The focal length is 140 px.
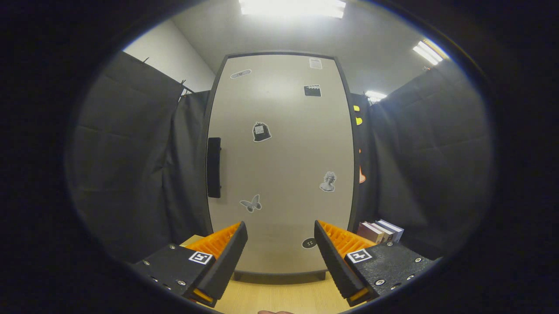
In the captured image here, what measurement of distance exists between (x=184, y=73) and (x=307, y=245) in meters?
2.317

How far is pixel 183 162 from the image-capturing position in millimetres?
865

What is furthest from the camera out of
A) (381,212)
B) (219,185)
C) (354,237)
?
(381,212)

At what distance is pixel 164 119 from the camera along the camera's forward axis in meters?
0.811

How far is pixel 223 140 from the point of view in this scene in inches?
11.72

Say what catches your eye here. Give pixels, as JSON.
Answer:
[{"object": "wooden counter", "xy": [279, 296]}]

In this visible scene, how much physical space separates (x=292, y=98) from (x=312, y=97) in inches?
1.87

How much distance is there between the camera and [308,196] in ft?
0.982

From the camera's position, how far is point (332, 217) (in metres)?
0.298

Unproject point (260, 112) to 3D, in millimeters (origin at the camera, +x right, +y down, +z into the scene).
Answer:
(-51, -130, 303)

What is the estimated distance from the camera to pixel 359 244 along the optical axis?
0.084 meters

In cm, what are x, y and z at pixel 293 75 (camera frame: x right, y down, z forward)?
(2.6, -26.0, 30.7)

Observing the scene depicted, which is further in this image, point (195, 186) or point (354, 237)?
point (195, 186)

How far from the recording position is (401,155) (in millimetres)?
660

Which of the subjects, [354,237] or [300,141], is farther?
[300,141]

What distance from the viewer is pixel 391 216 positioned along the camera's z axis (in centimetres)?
64.7

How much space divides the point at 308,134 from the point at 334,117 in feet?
0.257

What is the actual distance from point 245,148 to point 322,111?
0.199 m
